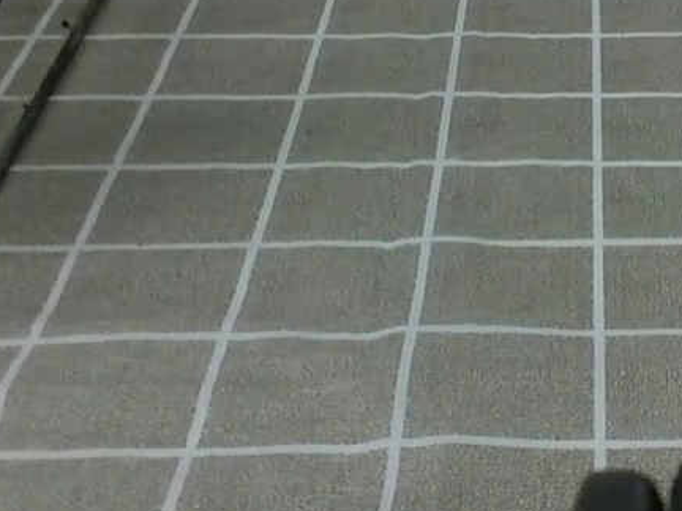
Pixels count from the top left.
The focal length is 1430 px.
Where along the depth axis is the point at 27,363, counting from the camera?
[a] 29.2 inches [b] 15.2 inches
b

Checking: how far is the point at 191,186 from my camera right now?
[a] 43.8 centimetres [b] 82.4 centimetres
a

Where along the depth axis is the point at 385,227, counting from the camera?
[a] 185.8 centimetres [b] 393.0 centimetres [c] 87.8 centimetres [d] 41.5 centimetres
d

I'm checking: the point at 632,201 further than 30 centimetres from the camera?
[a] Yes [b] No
a

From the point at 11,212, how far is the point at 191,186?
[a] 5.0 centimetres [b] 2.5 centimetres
a

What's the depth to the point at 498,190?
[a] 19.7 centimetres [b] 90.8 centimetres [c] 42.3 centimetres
c

